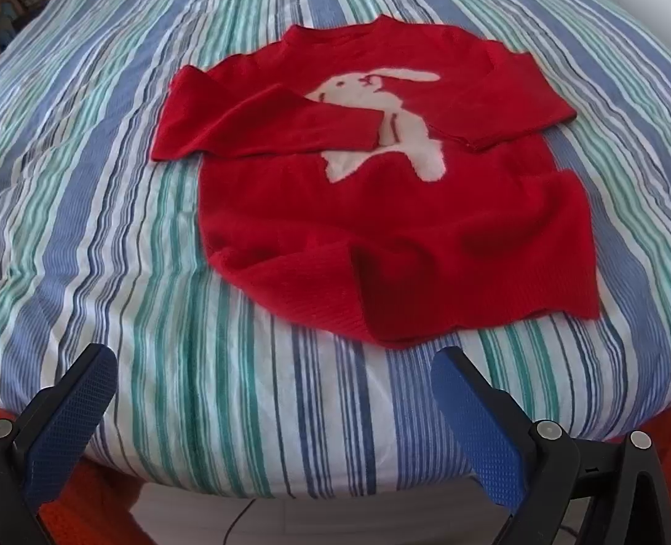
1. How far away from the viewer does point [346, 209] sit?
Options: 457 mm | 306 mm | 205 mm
306 mm
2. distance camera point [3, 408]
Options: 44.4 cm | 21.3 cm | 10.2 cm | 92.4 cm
21.3 cm
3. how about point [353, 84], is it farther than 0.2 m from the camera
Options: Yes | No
Yes
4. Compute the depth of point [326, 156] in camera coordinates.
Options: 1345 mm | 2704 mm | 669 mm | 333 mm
333 mm
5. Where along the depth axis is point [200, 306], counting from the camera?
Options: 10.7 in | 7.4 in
10.7 in
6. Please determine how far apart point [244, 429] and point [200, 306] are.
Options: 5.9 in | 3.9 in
3.9 in
